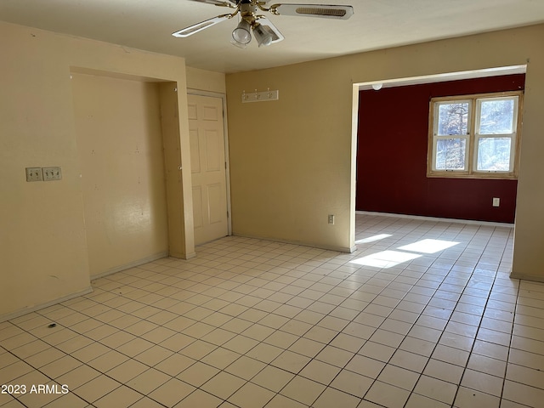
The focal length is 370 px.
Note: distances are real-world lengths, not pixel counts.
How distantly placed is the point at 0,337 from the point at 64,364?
74 cm

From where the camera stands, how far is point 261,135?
5.07 m

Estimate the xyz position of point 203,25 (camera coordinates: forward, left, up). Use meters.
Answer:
(2.18, 0.41, 1.07)

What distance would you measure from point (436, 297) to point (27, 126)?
374 cm

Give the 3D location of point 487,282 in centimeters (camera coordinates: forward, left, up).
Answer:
(352, -208, -76)

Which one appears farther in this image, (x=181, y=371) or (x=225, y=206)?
(x=225, y=206)

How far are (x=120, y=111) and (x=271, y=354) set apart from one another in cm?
302

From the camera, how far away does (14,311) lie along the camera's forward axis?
2986 millimetres

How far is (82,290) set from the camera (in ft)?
11.2

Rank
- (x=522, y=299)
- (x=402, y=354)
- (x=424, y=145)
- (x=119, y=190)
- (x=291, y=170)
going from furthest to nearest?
(x=424, y=145), (x=291, y=170), (x=119, y=190), (x=522, y=299), (x=402, y=354)

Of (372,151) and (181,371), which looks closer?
(181,371)

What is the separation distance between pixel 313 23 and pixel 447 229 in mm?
4030

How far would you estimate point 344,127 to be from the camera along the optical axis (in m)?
4.38

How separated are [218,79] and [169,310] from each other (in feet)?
11.0

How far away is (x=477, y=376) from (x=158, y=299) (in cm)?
252

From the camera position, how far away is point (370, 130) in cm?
680

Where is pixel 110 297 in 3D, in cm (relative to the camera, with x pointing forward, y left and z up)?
(338, 149, -86)

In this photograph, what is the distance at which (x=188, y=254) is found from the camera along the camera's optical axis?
4.48 m

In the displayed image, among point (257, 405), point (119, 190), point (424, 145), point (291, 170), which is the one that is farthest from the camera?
point (424, 145)

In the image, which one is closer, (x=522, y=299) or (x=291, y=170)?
(x=522, y=299)

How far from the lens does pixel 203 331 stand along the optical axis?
2.72 m

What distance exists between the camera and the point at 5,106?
2846 millimetres

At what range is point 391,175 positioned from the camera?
6.68 metres
